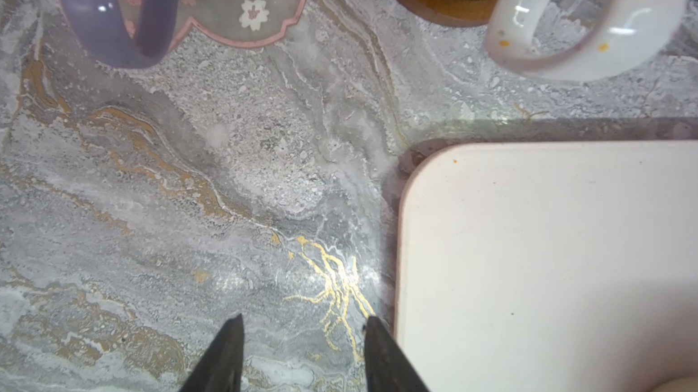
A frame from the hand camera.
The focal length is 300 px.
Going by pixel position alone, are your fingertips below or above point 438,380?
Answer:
Above.
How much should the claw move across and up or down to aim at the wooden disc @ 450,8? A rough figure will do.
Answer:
Right by 7 centimetres, up by 8 centimetres.
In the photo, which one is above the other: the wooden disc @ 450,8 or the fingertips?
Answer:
The wooden disc @ 450,8.
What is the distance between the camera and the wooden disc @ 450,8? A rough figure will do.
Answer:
15 centimetres.
